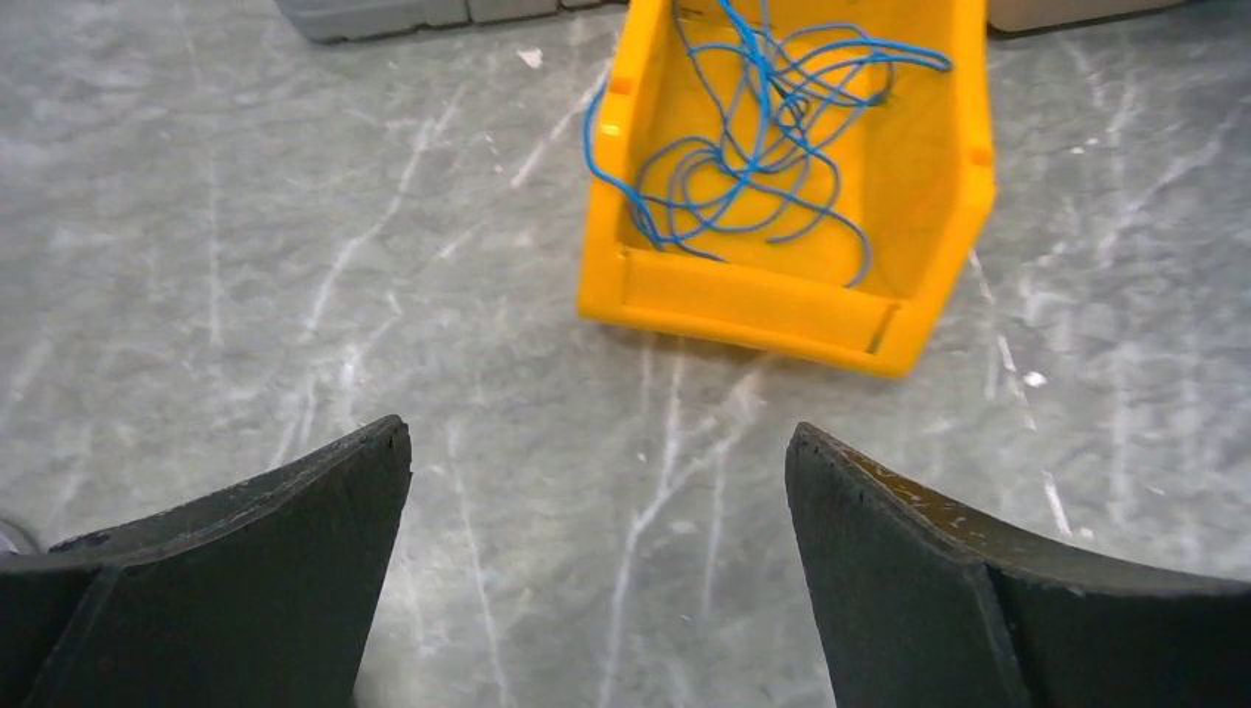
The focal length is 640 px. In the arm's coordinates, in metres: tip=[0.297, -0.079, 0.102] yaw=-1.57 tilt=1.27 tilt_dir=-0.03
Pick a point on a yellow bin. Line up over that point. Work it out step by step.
Yellow bin: pixel (770, 301)
Going straight down, the gripper lands at: (586, 495)
Offset right in the image ≈ 0.059 m
Offset up in the image ≈ 0.059 m
Image right, in the arm's axes = (cos(yaw), sin(yaw)) = (cos(-1.57), sin(-1.57)) = (0.001, -1.000)
Image up, in the arm's axes = (-sin(yaw), cos(yaw)) = (1.000, 0.001)
Move = offset right * image right + offset up * image up = 0.059 * (0.001, -1.000) + 0.059 * (1.000, 0.001) = (0.059, -0.059) m
Goal = tip + move = (0.297, -0.079) + (0.059, -0.059) = (0.356, -0.138) m
Length of the move = sqrt(0.059^2 + (-0.059)^2) = 0.083 m
Lined up before the move (within 0.02 m)? 0.083 >= 0.02, so no
